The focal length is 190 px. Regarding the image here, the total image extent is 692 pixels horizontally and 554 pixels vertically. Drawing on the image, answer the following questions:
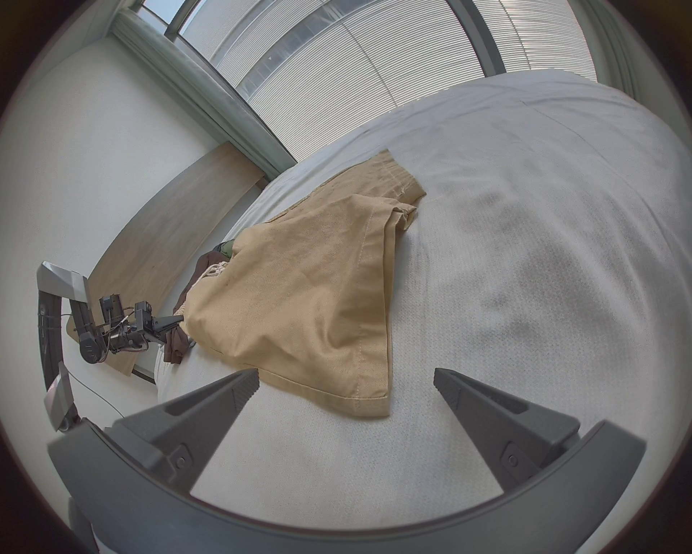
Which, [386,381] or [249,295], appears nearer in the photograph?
[386,381]

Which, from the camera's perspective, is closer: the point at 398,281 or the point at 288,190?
the point at 398,281

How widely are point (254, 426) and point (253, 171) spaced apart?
150.1 cm

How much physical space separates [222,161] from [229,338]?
135.8cm

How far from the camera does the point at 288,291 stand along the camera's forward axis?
0.645 ft

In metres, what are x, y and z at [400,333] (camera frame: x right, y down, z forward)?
(0.039, 0.040, 0.126)

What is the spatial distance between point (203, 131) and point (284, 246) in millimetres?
1573

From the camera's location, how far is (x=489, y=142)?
182 millimetres

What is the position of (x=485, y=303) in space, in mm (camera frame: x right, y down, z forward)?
(88, 16, 100)

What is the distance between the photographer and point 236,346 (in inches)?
7.44

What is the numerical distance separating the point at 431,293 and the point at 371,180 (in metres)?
0.231

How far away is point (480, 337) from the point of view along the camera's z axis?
0.092 metres

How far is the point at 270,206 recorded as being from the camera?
2.124 ft

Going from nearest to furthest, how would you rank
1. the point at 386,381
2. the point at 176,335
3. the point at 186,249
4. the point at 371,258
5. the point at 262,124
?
the point at 386,381, the point at 371,258, the point at 176,335, the point at 186,249, the point at 262,124

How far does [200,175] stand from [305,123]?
74.1cm

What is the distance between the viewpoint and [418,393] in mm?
96

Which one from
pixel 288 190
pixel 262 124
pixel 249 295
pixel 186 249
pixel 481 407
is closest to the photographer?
pixel 481 407

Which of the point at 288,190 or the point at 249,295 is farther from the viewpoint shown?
the point at 288,190

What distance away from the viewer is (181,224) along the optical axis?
2.580ft

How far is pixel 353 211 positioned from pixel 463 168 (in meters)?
0.147

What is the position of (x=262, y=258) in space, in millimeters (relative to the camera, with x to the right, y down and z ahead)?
(-108, -24, 231)

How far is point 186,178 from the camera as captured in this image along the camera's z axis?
2.668 feet

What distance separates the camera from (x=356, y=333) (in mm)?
128
